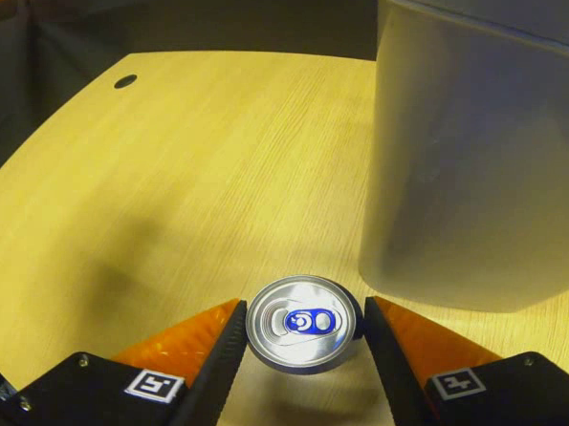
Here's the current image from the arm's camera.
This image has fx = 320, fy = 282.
Input: Give me the depth of the spot at (92, 279). I need it in cm.
Output: roughly 27.7 cm
Input: Calculate the distance from the spot at (476, 368) to the spot at (92, 279). I need it in cm.
Output: roughly 33.2 cm
Input: So how far away from us is the spot at (476, 368) in this picture (cm)?
Output: roughly 6.9 cm
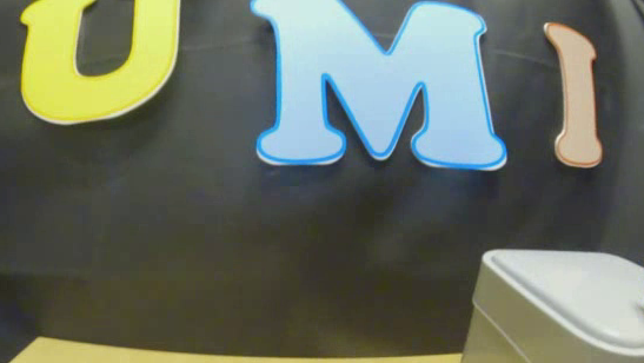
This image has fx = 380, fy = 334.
Input: Give me the depth of the spot at (517, 127). I need it in cm.
Output: roughly 63.1 cm
Input: Calculate the distance from the spot at (462, 67) to the spot at (517, 127). I need it in cm.
Output: roughly 15.7 cm
Input: So how far away from us is the spot at (22, 77) in this picture (cm)?
Output: roughly 53.1 cm
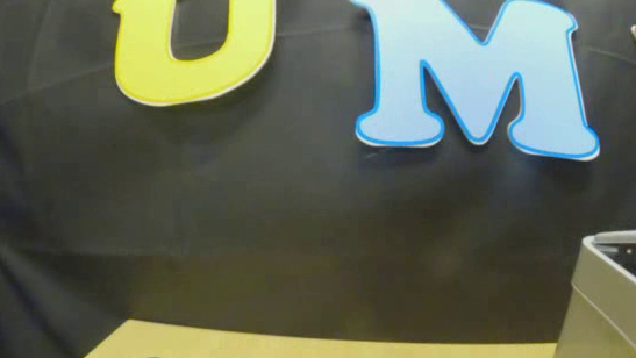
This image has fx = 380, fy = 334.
Input: Give me the depth of the spot at (371, 70). I need it in cm.
Output: roughly 57.7 cm
Input: Calculate the distance from the spot at (533, 187) to the spot at (377, 85). I need it in cm.
Output: roughly 31.6 cm
Input: So how far away from us is the spot at (369, 115) in this picture (cm)?
Output: roughly 58.0 cm
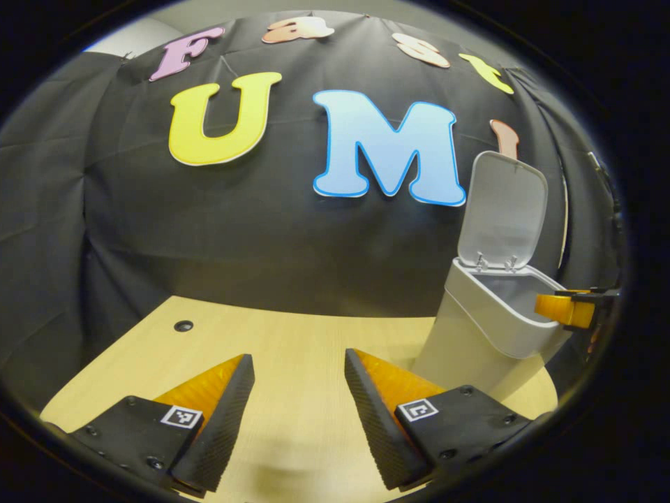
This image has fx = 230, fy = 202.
Input: Give me the depth of the spot at (132, 363). I need it in cm.
Output: roughly 32.2 cm
Input: Calculate the distance from the spot at (393, 281) to the spot at (132, 363). I need it in cm.
Output: roughly 78.4 cm
Input: So how far away from us is the spot at (270, 270) in this picture (cm)?
Output: roughly 61.7 cm
